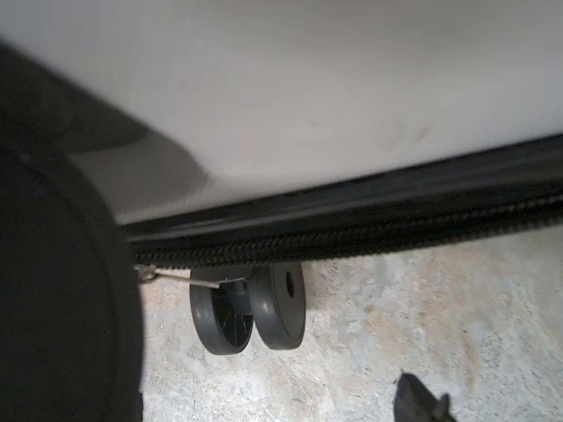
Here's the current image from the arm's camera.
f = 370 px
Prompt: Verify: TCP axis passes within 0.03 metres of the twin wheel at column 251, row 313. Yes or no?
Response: no

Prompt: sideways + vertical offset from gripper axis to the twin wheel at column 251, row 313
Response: 0.2 centimetres to the left / 5.7 centimetres down

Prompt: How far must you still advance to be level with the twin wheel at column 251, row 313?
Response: about 8.3 centimetres

